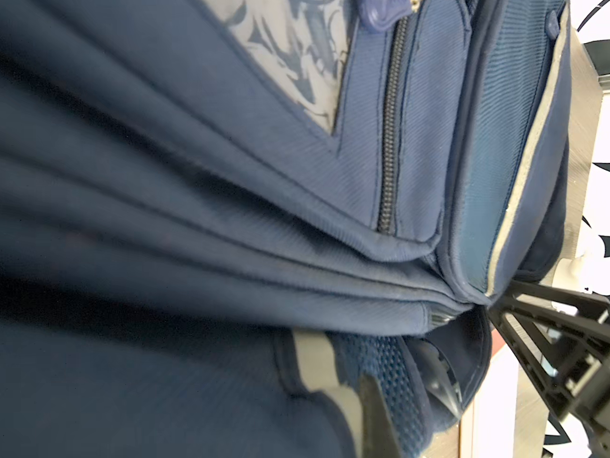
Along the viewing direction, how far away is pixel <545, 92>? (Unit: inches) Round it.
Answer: 7 inches.
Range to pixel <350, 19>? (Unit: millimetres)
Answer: 100 millimetres.
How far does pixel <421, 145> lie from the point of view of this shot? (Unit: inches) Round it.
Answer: 5 inches.
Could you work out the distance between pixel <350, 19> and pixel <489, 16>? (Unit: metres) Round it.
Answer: 0.08 metres.
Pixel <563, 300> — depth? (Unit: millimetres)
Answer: 201 millimetres.
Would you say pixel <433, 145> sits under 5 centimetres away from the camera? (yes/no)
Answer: No.
